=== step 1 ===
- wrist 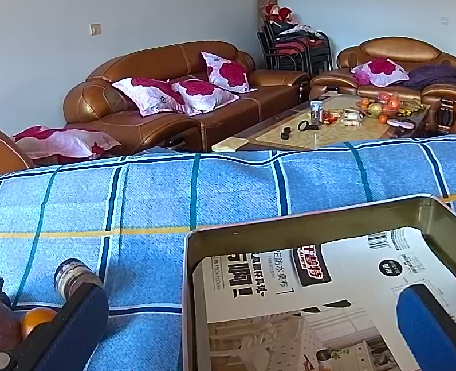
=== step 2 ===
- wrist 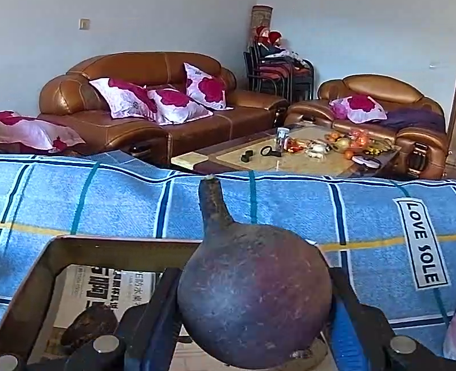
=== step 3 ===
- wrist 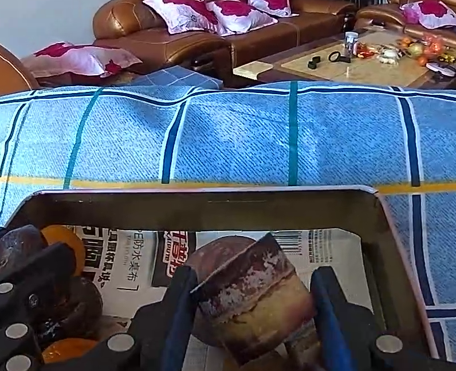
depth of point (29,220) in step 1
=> About 0.31 m.
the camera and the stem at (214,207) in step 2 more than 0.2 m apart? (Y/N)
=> N
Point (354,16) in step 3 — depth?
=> Looks like 2.86 m.
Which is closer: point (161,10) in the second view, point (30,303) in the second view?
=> That's point (30,303) in the second view.
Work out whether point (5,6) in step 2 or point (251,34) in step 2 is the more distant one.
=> Probably point (251,34) in step 2.
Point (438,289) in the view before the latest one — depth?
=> 0.25 m, roughly.
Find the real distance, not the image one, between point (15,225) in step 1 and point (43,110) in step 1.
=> It's about 2.25 m.
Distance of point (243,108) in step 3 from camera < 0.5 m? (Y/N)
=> Y
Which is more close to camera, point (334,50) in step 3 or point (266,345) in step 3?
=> I'd say point (266,345) in step 3.
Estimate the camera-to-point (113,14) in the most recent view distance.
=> Approximately 2.06 m.
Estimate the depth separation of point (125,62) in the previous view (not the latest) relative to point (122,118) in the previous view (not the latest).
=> Looks like 0.50 m.
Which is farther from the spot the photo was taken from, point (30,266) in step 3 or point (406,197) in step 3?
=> Point (406,197) in step 3 lies farther out.
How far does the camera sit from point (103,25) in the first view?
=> Point (103,25) in the first view sits about 2.44 m away.
